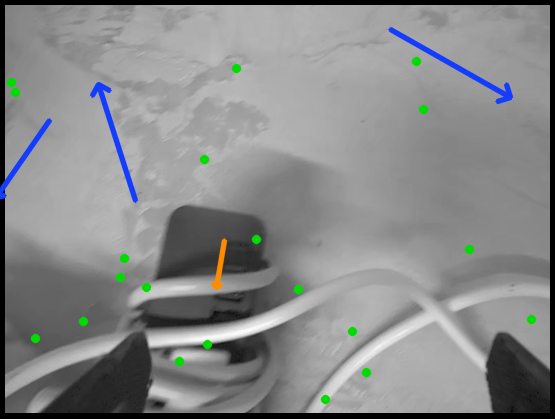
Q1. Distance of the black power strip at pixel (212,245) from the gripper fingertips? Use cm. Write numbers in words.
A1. ten centimetres

